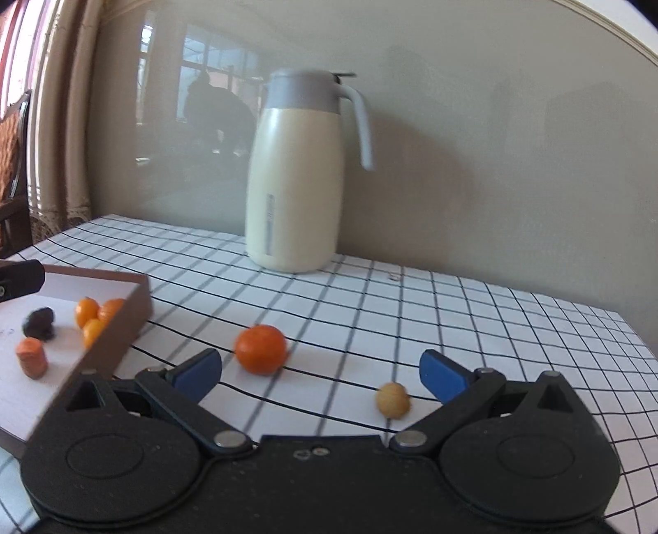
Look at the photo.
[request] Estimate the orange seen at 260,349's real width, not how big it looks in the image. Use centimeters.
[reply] The orange seen at 260,349: about 4.3 centimeters.
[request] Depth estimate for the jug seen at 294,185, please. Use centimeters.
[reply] I'd say 36.7 centimeters.
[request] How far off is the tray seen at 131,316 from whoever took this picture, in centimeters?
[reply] Around 24.5 centimeters.
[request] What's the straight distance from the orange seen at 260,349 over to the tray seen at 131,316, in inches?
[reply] Somewhere around 5.2 inches.
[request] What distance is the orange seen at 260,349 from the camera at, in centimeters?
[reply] It's roughly 23.0 centimeters from the lens.
